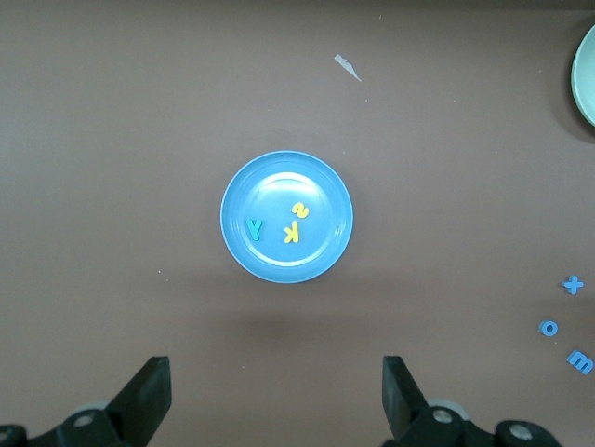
how far the blue plate near x=285, y=205 from gripper fingers
Reply in plain English.
400 mm.
